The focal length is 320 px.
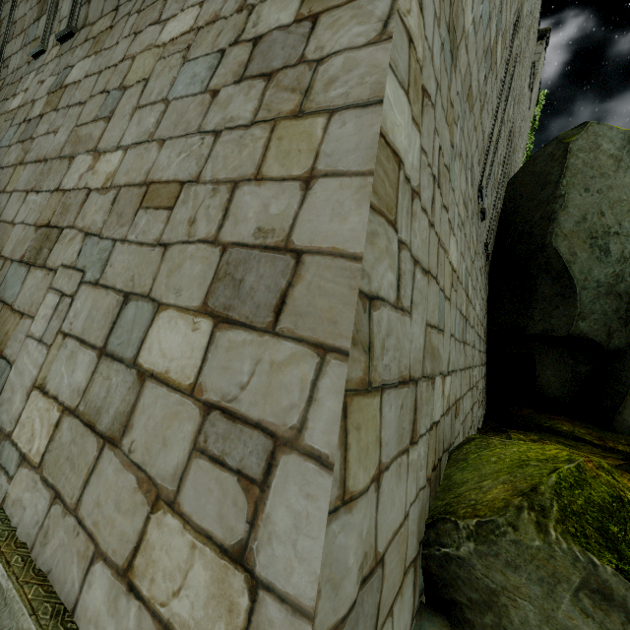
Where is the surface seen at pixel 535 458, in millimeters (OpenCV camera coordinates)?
(1617, 1052, 2314)

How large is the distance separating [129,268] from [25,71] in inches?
233

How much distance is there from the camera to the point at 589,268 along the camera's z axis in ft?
28.3

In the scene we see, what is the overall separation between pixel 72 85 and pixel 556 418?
12.5 m

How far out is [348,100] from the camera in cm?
144

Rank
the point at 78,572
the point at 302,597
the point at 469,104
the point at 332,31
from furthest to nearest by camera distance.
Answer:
the point at 469,104
the point at 332,31
the point at 78,572
the point at 302,597

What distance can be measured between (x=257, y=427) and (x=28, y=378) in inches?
74.4

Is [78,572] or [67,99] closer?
[78,572]

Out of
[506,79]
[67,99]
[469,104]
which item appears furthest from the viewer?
[506,79]

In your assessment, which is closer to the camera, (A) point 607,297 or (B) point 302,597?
(B) point 302,597

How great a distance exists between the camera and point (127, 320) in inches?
68.4

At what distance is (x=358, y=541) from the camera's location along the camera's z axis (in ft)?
3.65

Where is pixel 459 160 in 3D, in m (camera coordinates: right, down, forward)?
(1.63, -1.74, 3.56)

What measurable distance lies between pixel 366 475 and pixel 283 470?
12.8 inches

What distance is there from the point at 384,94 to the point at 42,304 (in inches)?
101

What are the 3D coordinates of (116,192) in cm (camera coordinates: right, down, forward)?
(-142, -88, 226)

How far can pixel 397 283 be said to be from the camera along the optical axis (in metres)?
1.50

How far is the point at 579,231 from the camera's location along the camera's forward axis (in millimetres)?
8625

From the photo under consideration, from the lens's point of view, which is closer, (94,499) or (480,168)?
(94,499)

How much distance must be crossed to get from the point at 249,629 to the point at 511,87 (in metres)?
9.98

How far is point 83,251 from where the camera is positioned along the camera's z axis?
2.23 metres

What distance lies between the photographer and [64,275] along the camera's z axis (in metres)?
2.25

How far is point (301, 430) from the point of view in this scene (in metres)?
1.07
